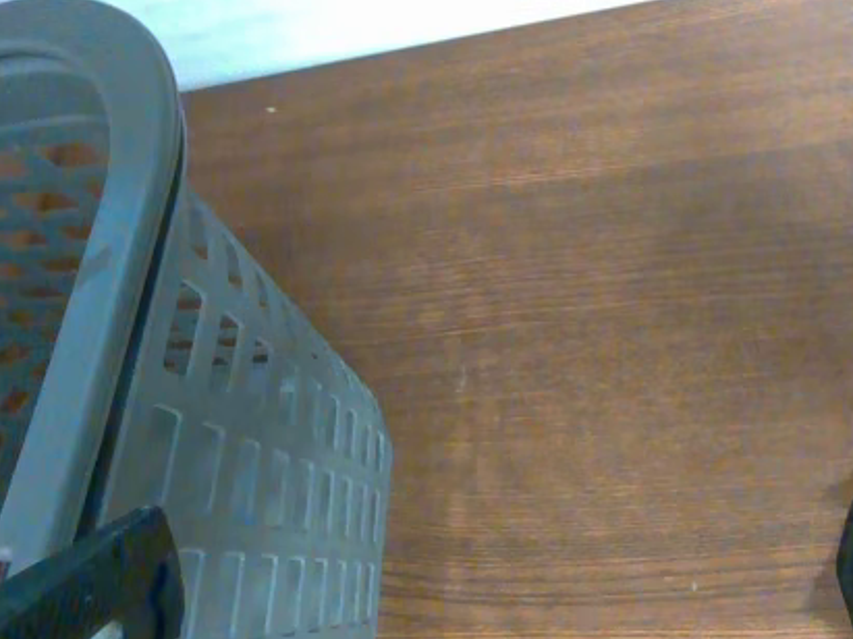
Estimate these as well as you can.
The lateral move that lines the hand up with the grey basket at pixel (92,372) is 86 millimetres to the left.
Along where the gripper points, the separation between its tips and the grey basket is 47 millimetres.
